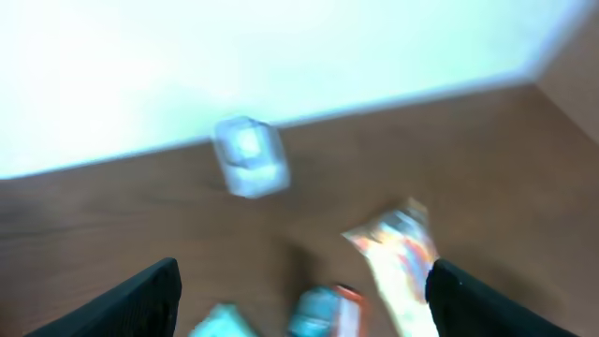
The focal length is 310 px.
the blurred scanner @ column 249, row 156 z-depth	21.1 inches
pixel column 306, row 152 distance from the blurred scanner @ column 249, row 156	5.4 inches
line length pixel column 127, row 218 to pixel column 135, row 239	1.7 inches
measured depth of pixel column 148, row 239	20.0 inches
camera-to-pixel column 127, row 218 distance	20.7 inches
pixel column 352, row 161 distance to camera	24.4 inches
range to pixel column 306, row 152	24.6 inches
